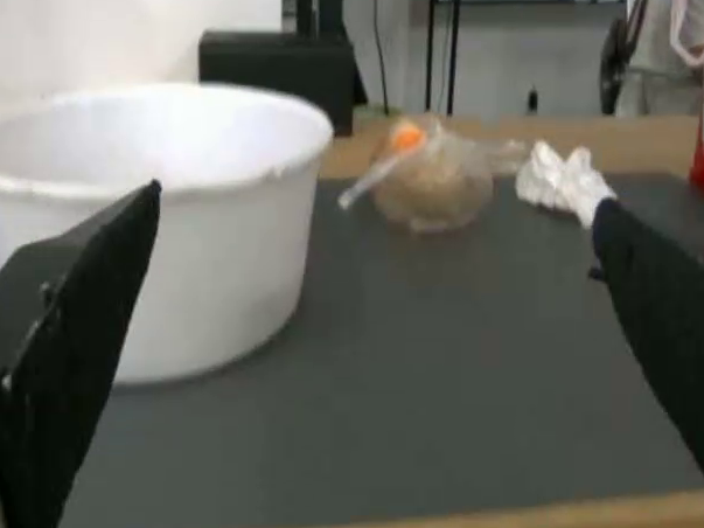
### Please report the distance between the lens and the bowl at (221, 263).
roughly 0.288 meters

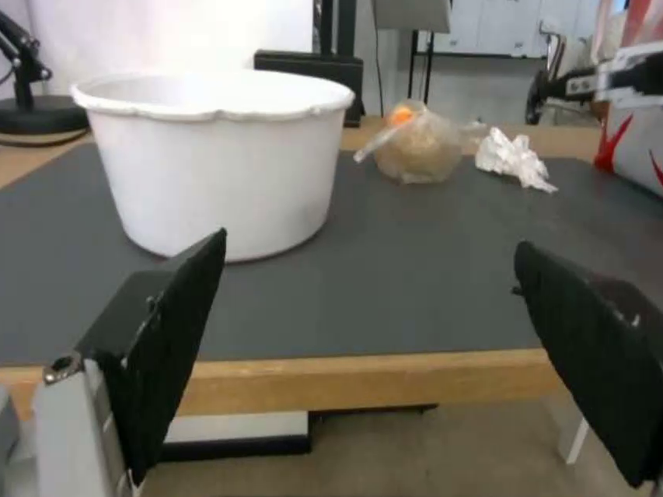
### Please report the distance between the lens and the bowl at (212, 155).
roughly 0.248 meters

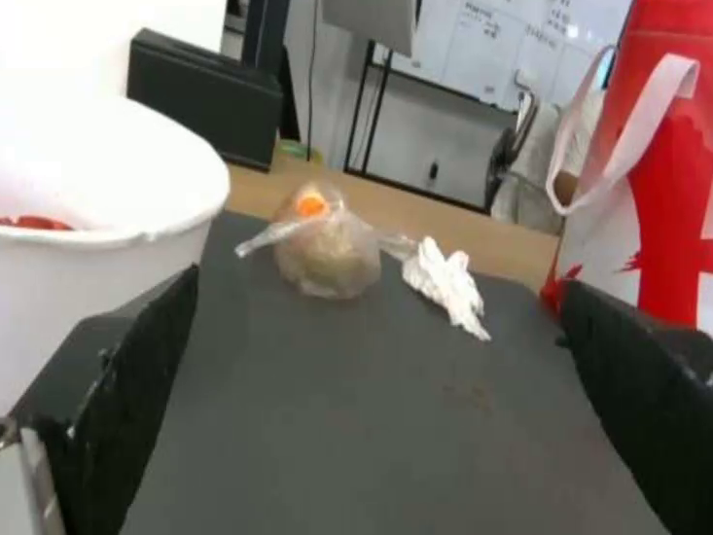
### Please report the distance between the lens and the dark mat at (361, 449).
roughly 0.303 meters

